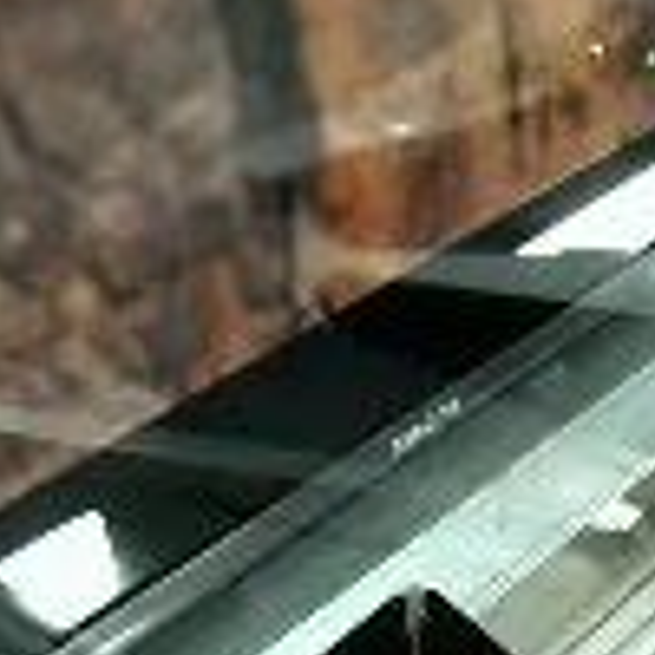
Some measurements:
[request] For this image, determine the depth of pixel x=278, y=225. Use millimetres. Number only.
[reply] 378
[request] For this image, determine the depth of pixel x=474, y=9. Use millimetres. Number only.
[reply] 408
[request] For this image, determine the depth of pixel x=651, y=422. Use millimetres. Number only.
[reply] 523
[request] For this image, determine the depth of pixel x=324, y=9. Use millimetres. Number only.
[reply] 367
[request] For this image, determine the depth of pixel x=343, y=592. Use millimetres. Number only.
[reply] 419
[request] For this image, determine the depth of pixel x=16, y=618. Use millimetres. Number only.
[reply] 354
